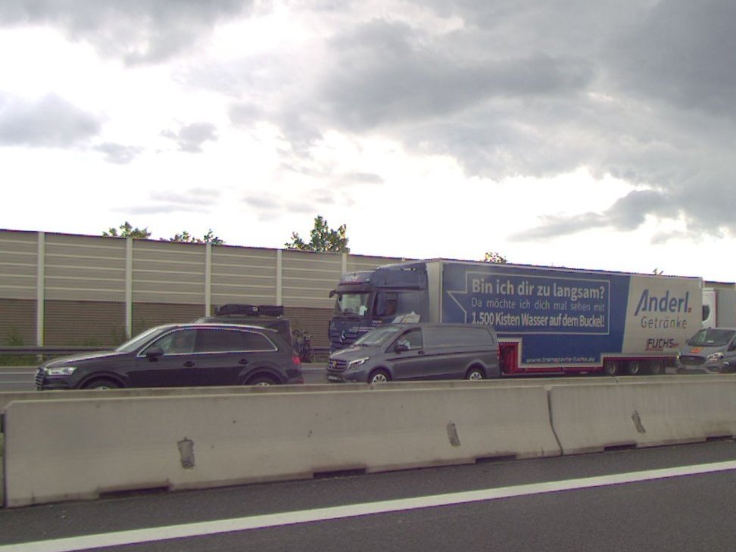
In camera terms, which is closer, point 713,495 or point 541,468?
point 713,495

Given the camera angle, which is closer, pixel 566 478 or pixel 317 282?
pixel 566 478

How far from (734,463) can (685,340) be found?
69.7ft

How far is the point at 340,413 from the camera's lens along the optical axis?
7532 millimetres

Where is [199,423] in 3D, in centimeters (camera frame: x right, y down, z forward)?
(-155, 130, 676)

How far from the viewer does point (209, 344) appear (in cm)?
1421

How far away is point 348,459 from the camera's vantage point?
7368 millimetres

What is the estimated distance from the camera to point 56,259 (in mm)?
34766

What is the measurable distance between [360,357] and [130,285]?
20.5 metres

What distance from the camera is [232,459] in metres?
6.79

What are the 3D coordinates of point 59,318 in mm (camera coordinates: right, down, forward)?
(-14388, 1925, 34513)

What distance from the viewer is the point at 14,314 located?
33.5 metres

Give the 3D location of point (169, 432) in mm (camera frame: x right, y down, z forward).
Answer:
(-1782, 1352, 6581)

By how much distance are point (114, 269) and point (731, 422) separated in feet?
102

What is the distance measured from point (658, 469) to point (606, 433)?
5.11 feet

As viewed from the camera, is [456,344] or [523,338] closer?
[456,344]

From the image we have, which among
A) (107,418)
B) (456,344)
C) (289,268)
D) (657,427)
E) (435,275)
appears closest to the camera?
(107,418)

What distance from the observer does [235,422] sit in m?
6.94

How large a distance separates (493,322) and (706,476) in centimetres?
1889

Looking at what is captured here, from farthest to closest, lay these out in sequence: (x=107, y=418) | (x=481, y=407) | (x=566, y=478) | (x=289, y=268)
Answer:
(x=289, y=268) → (x=481, y=407) → (x=566, y=478) → (x=107, y=418)

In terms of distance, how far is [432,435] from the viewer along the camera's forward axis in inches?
315

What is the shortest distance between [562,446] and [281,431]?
11.9 feet

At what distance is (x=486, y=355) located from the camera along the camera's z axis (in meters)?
21.3
